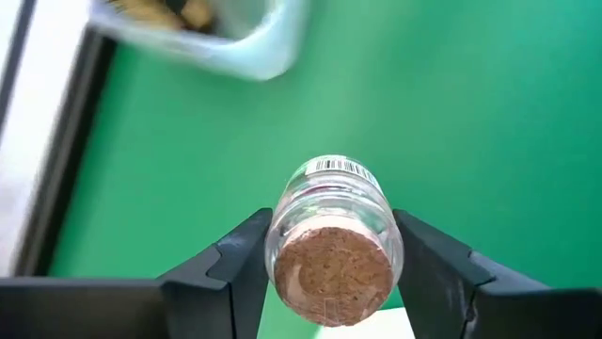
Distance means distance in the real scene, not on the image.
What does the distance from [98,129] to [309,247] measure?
262 mm

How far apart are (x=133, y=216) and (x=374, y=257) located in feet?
0.792

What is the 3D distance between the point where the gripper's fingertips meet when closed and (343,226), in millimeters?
36

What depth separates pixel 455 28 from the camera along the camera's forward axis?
0.221 meters

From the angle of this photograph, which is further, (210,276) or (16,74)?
(16,74)

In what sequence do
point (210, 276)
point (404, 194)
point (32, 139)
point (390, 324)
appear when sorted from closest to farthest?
point (210, 276) < point (390, 324) < point (404, 194) < point (32, 139)

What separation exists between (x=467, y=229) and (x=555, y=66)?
129 millimetres

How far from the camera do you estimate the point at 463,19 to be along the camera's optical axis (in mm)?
220

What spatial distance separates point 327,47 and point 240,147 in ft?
0.338

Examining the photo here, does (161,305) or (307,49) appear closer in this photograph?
(161,305)

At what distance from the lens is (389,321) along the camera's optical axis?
8.04 inches

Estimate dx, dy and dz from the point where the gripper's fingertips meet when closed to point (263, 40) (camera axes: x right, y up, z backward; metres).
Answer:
(-0.032, 0.093, -0.060)

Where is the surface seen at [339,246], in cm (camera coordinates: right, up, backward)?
(0.9, -1.8, -7.5)

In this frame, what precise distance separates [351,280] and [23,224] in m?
0.300

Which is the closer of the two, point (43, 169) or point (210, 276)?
point (210, 276)

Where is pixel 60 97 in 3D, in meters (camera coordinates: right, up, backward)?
(-0.197, 0.061, -0.244)

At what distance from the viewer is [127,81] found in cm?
25.6

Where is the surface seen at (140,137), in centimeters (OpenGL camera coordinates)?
(-13.7, 3.0, -25.4)

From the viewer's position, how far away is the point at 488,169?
216 mm

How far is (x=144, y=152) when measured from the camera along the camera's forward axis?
25.3 cm

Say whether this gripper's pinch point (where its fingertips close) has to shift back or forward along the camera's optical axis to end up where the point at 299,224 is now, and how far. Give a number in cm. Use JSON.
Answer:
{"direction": "back", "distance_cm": 3.1}

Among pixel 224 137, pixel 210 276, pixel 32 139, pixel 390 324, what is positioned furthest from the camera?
pixel 32 139

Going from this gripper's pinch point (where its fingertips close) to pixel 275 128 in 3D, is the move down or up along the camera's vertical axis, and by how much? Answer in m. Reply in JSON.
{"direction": "up", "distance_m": 0.054}

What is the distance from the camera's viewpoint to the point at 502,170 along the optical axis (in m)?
0.214

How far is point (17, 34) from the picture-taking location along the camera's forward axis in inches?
10.79

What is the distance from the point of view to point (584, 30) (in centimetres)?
20.8

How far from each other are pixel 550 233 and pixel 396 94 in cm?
14.4
